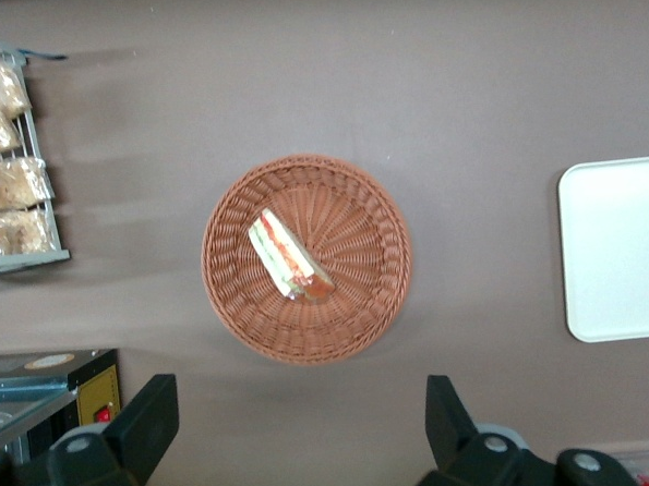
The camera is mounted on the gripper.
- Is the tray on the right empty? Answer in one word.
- Yes
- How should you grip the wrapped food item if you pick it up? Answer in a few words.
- Gently, across its narrow sides, without squeezing.
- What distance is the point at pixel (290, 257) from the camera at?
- 0.542 m
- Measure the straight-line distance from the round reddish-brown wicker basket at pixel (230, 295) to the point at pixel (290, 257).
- 0.136 m
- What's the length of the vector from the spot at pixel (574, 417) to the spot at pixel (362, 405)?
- 0.325 m
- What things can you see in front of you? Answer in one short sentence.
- I see a round wicker basket holding a wrapped food item, a pale tray, a grey rack of clear-wrapped packages, and part of a black and yellow device with a red switch.
